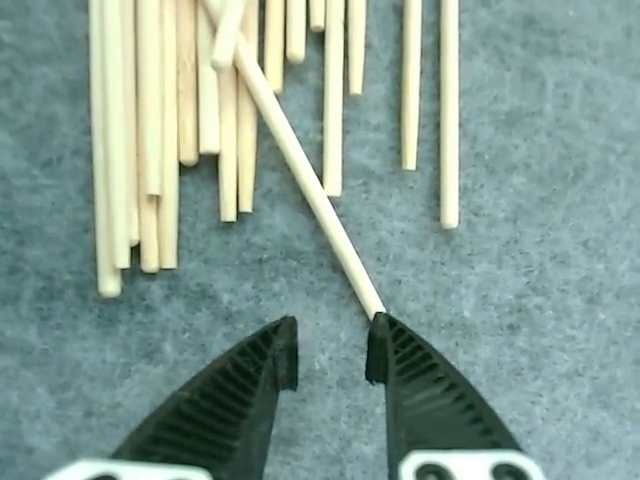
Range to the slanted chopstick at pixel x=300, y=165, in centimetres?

14.5 centimetres

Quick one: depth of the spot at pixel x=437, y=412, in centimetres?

9.3 centimetres

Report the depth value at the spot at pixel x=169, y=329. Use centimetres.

14.4 centimetres

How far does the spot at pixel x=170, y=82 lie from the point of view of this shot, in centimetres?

14.3 centimetres

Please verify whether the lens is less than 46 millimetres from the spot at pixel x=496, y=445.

no

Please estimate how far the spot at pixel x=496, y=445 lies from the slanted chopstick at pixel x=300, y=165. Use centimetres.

9.6 centimetres

